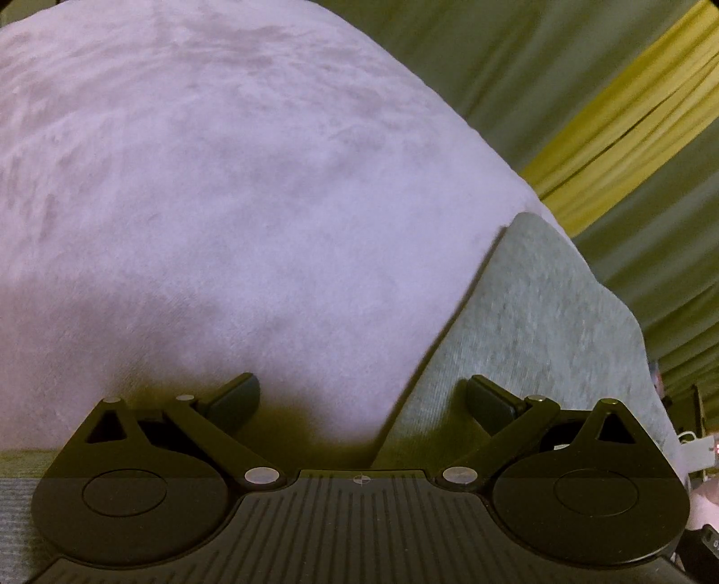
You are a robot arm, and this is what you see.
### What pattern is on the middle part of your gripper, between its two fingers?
It has a row of narrow parallel ridges.

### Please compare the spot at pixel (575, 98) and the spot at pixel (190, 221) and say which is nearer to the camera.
The spot at pixel (190, 221).

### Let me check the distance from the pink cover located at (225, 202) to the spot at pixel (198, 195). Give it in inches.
0.6 inches.

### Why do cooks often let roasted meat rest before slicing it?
Resting helps the meat hold on to its juices when it is cut.

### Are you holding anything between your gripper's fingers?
No, there is nothing between my gripper's fingers.

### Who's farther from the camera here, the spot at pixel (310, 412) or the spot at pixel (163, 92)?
The spot at pixel (163, 92).

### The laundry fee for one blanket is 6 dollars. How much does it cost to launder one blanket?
6 dollars

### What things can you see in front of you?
I can see a pale pink plush cover, a grey cloth, green and yellow hanging fabric, and my black gripper.

